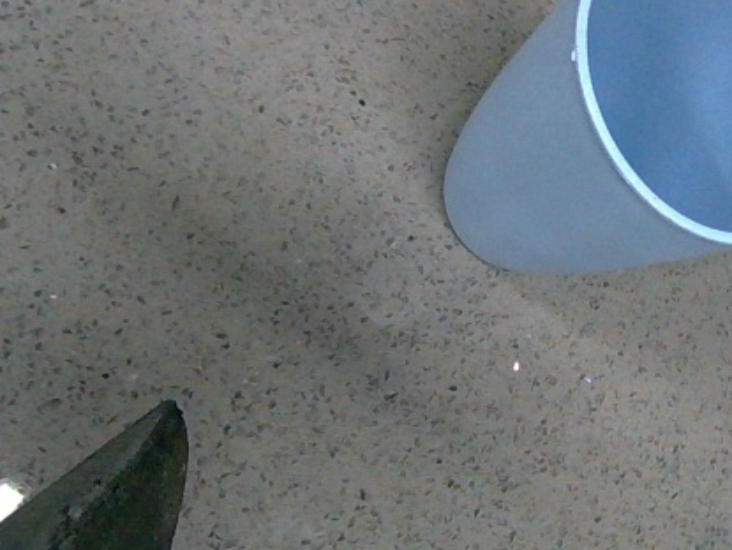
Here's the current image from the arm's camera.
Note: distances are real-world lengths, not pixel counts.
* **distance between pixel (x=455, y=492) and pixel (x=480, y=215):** 3.6 in
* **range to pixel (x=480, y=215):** 8.5 in
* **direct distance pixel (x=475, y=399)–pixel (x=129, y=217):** 5.0 in
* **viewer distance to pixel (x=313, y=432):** 8.7 in
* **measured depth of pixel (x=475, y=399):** 9.5 in
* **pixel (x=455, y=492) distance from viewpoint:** 9.1 in
